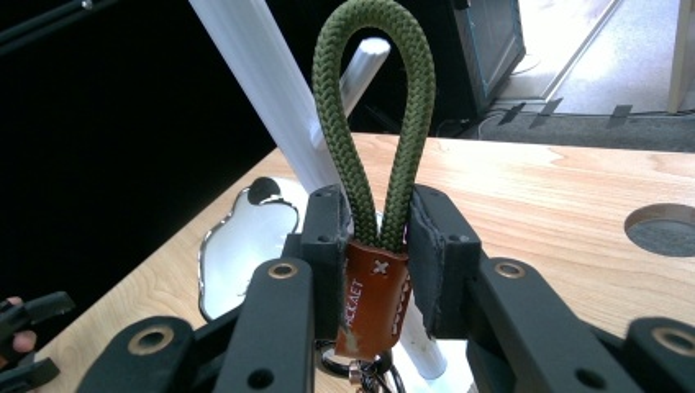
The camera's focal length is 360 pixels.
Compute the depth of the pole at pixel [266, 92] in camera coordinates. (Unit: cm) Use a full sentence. The depth of the pole at pixel [266, 92] is 11.4 cm.
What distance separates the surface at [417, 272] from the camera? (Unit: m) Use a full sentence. The distance from the camera to the surface at [417, 272] is 0.086 m.
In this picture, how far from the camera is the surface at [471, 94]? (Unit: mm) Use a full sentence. From the lens, the surface at [471, 94] is about 1452 mm away.
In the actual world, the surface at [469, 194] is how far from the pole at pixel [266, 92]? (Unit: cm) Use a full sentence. Going straight from the surface at [469, 194] to the pole at pixel [266, 92] covers 27.7 cm.
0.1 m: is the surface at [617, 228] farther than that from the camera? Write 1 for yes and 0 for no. 1
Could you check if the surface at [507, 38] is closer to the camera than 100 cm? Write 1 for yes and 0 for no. 0
